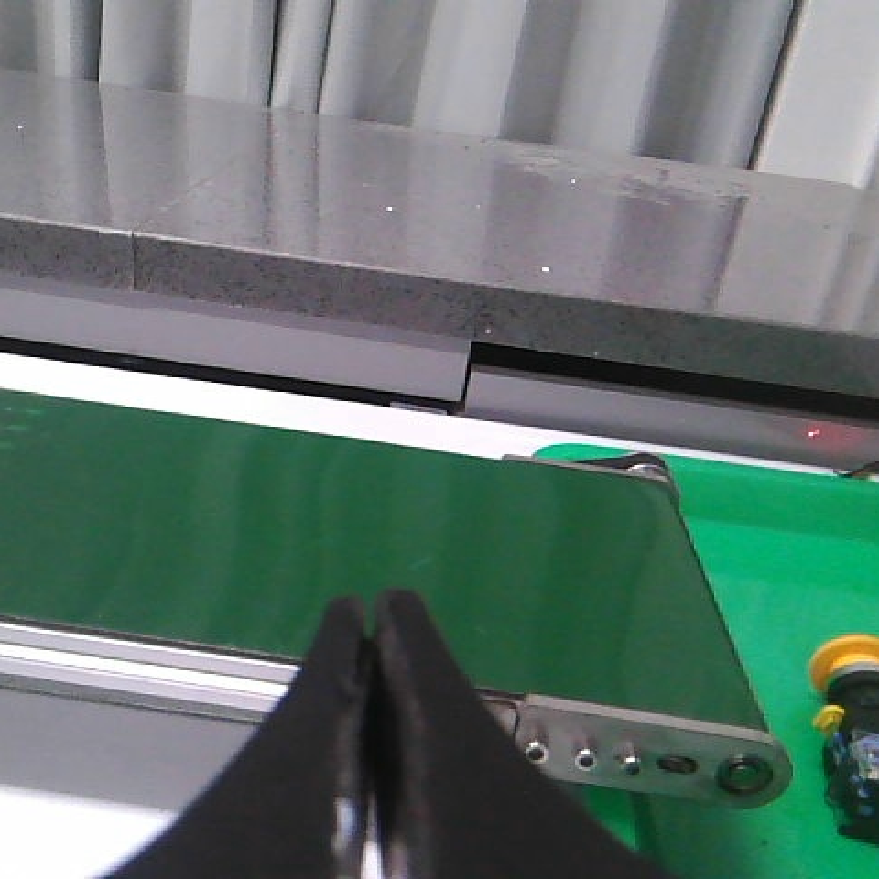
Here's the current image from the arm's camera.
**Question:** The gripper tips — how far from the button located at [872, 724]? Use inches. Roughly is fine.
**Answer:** about 11 inches

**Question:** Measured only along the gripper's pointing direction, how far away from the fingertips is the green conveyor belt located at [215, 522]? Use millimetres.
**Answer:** about 205 millimetres

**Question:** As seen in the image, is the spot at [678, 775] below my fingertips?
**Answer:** yes

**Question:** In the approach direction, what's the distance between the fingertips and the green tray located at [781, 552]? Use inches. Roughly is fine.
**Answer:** about 13 inches

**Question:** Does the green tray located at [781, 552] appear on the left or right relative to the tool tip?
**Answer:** right

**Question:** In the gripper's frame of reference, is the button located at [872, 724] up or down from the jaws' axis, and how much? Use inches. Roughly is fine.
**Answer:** down by 6 inches

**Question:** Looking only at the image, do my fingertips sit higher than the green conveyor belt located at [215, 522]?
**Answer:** no

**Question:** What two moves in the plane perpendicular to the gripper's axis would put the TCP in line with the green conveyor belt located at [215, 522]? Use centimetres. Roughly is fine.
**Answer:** left by 6 centimetres, down by 8 centimetres

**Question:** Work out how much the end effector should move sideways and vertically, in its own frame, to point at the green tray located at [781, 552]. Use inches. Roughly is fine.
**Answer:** right by 9 inches, down by 7 inches

